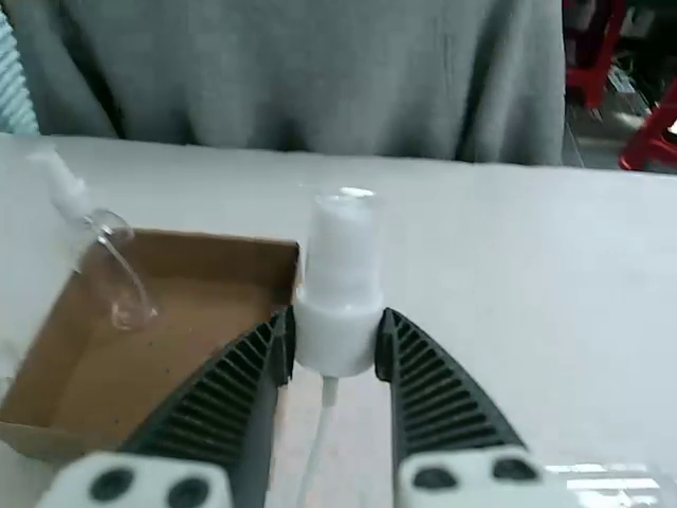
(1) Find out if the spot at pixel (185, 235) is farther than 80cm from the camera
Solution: no
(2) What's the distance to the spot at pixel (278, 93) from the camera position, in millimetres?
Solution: I'd say 543mm.
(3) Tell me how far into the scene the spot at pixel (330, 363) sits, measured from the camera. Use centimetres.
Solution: It's 13.9cm away.
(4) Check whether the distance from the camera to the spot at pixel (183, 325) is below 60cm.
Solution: yes
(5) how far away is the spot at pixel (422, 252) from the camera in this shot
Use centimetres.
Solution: Close to 49.8cm.
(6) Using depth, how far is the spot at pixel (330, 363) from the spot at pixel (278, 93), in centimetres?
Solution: About 46.3cm, straight-line.
